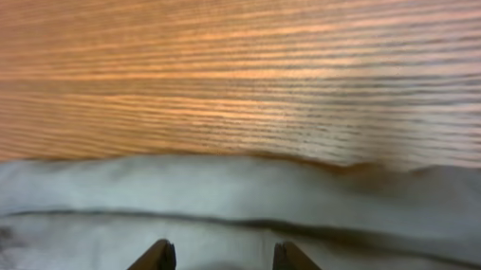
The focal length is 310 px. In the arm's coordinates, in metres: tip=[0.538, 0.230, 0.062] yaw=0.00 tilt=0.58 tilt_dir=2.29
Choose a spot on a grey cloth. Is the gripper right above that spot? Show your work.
Grey cloth: at (414, 236)
Going straight down, the gripper lands at: (270, 216)
Gap right in the picture ≈ 0.059 m
Gap up in the picture ≈ -0.003 m
Picture right, in the arm's axes = (cos(yaw), sin(yaw)) = (cos(0.00), sin(0.00)) = (1.000, 0.000)
Picture up, in the arm's axes = (-sin(yaw), cos(yaw)) = (0.000, 1.000)
Move = gap right × picture right + gap up × picture up = 0.059 × (1.000, 0.000) + (-0.003) × (0.000, 1.000) = (0.059, -0.003) m
Goal = tip + move = (0.538, 0.230) + (0.059, -0.003) = (0.597, 0.227) m
Distance to move = √(0.059² + (-0.003)²) = 0.059 m
Lined up (within 0.02 m)? 0.059 ≥ 0.02, so no
